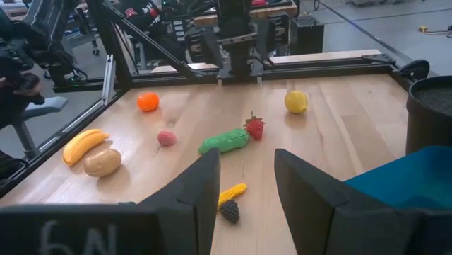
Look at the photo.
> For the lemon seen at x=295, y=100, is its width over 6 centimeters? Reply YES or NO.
NO.
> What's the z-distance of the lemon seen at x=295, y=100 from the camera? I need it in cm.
45.3 centimeters.
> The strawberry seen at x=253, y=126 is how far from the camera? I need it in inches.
16.2 inches.
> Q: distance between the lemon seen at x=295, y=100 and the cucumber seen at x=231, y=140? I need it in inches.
6.4 inches.
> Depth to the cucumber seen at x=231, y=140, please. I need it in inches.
15.3 inches.
